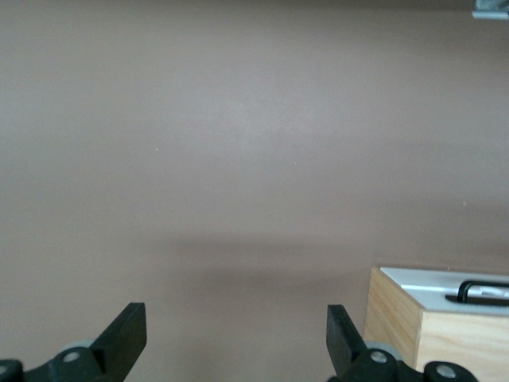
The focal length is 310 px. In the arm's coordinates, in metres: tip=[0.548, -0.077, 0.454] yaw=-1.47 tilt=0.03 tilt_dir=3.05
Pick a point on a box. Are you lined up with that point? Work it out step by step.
Box: pixel (397, 319)
Going straight down, the gripper lands at: (253, 199)
Error right in the image: about 0.235 m
Error up in the image: about -0.187 m
Image right, in the arm's axes = (cos(yaw), sin(yaw)) = (cos(-1.47), sin(-1.47)) = (0.101, -0.995)
Image up, in the arm's axes = (-sin(yaw), cos(yaw)) = (0.995, 0.101)
Move = error right * image right + error up * image up = 0.235 * (0.101, -0.995) + (-0.187) * (0.995, 0.101) = (-0.162, -0.253) m
Target = tip + move = (0.548, -0.077) + (-0.162, -0.253) = (0.386, -0.330) m
Length of the move = sqrt((-0.162)^2 + (-0.253)^2) = 0.300 m
Lined up (within 0.02 m)? 0.300 >= 0.02, so no
